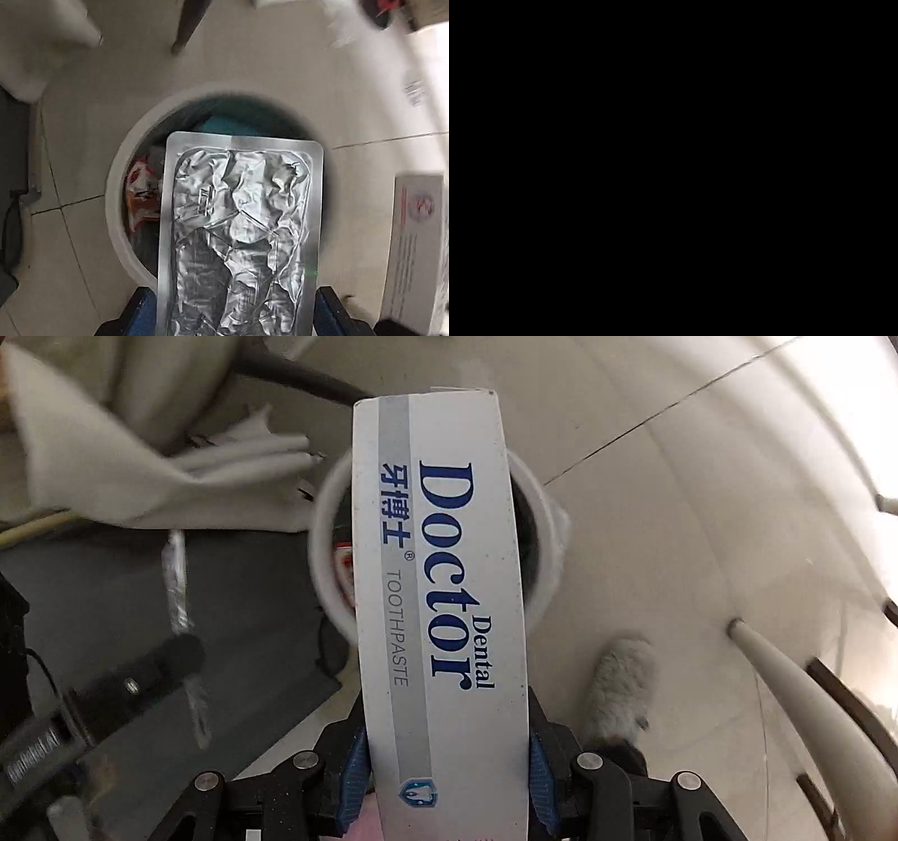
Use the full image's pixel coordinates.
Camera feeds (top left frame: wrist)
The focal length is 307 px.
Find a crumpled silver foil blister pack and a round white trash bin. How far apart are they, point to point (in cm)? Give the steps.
Crumpled silver foil blister pack: pixel (238, 267), depth ≈ 13.3 cm
Round white trash bin: pixel (121, 234), depth ≈ 27.9 cm
Offset across the image ≈ 10.8 cm
Depth offset = 27.9 − 13.3 = 14.6 cm
Distance = √(offset across the image² + depth offset²) = √(10.8² + 14.6²) = 18.2 cm
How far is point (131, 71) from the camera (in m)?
0.471
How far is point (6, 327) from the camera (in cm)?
47.5
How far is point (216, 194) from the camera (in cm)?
13.8
